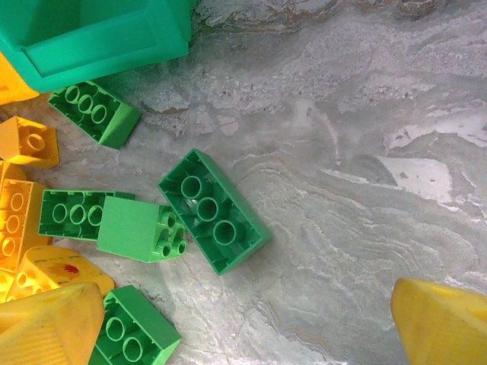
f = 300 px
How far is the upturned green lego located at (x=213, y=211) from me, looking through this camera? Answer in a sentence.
From the look of it, the upturned green lego located at (x=213, y=211) is 17 centimetres from the camera.
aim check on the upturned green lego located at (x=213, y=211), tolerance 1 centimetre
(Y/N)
N
